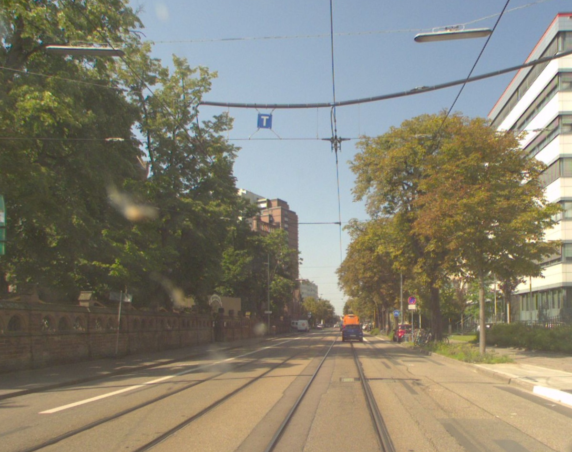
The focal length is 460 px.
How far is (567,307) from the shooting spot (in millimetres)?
30691

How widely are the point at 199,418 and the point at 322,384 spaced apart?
4.63 m

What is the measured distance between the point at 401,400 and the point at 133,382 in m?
8.16

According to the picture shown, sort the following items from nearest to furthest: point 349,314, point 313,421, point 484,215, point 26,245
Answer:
point 313,421, point 484,215, point 26,245, point 349,314

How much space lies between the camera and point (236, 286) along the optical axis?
181 feet

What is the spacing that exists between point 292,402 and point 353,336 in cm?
2934

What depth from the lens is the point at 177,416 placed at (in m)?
7.71

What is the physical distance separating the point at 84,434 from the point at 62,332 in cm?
1264

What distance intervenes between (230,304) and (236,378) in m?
39.9

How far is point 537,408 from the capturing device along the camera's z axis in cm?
776

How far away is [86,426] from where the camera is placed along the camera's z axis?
7.22 m

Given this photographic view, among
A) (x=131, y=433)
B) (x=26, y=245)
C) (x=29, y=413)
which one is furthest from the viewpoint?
(x=26, y=245)

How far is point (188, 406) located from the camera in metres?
8.67

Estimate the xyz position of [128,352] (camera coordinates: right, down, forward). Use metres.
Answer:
(-7.53, 6.09, 22.67)

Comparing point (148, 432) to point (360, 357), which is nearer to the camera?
point (148, 432)

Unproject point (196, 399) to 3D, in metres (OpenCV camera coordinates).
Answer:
(-1.85, 3.57, 9.44)

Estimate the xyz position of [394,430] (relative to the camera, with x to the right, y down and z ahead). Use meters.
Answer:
(1.57, 2.87, 6.11)

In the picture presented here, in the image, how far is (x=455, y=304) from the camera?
180 ft

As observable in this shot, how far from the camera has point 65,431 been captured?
681cm

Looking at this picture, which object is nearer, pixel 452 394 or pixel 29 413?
pixel 29 413

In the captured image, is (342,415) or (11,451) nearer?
(11,451)

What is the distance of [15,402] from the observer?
33.9 ft

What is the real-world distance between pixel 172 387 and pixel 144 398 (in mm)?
1901
